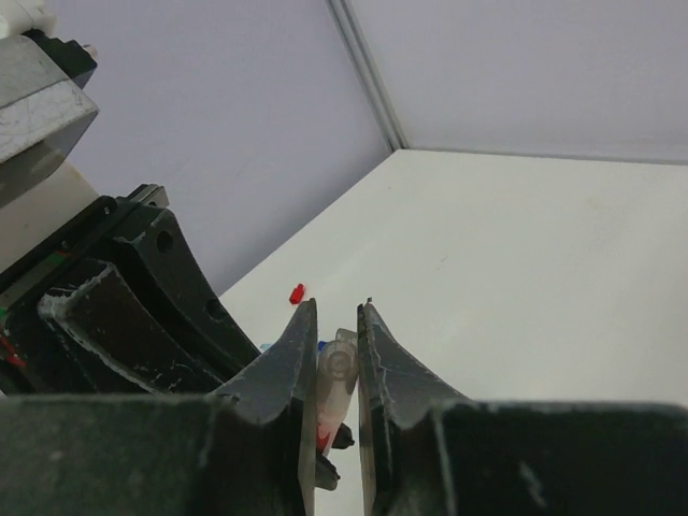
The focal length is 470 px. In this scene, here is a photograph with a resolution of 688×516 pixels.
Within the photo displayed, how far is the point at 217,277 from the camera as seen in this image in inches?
32.70

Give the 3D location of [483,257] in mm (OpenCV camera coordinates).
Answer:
(163, -1, 543)

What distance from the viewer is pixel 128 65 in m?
0.667

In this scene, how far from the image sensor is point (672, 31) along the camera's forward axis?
0.496m

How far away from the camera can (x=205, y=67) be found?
2.395 feet

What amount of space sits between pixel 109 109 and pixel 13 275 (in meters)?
0.628

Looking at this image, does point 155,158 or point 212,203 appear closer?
point 155,158

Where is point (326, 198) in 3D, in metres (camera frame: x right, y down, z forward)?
(-0.035, -0.118, 0.921)

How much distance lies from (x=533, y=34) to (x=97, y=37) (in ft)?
1.941

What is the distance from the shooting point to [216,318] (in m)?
0.173

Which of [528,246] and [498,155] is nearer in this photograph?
[528,246]

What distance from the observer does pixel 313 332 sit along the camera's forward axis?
0.374 feet

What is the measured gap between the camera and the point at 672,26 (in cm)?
49.3

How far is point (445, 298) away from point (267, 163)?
1.485 ft

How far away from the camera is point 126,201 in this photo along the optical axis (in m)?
0.157

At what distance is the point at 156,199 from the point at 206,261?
0.672 meters

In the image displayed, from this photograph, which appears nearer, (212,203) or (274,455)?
(274,455)

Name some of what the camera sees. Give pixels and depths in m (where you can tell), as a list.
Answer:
- translucent pen cap (334, 371): 0.113 m
- loose red cap (297, 292)
